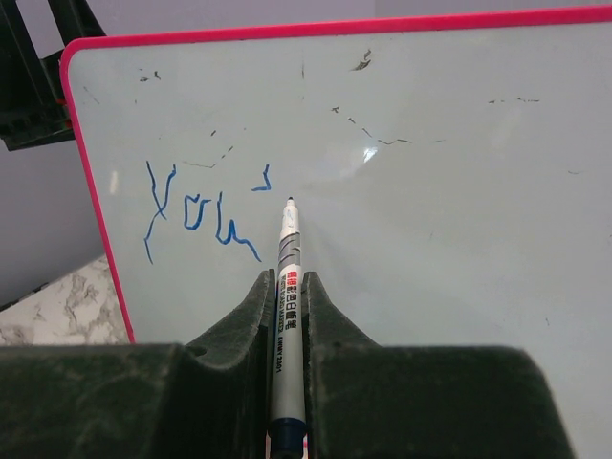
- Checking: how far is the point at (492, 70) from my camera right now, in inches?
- 6.4 inches from the camera.
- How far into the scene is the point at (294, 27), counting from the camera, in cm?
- Depth: 18.3 centimeters.
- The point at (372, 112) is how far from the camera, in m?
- I'd estimate 0.186 meters.
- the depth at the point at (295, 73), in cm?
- Close to 19.1 centimeters.
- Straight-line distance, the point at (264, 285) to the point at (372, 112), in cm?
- Looks like 10.7 centimeters.
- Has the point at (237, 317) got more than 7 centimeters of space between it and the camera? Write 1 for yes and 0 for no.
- 1
